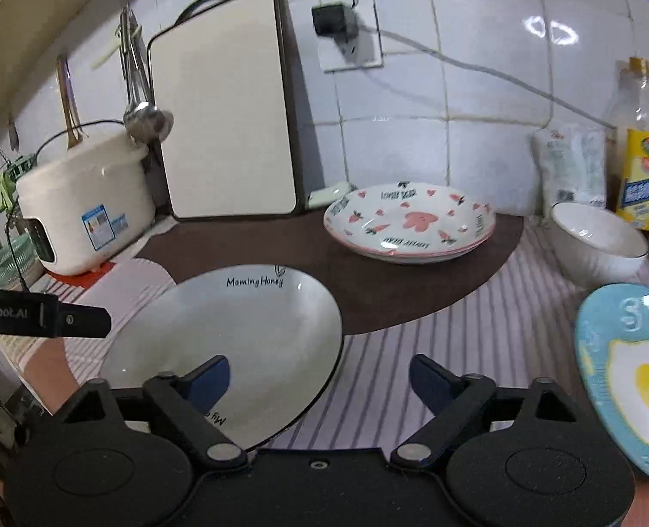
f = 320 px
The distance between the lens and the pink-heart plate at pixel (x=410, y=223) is 38.9cm.
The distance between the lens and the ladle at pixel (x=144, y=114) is 44.3cm.
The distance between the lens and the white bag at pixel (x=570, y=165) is 30.9cm.
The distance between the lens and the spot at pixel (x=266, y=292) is 28.9cm.
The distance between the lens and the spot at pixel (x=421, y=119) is 39.4cm.
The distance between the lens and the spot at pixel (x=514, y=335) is 22.4cm.
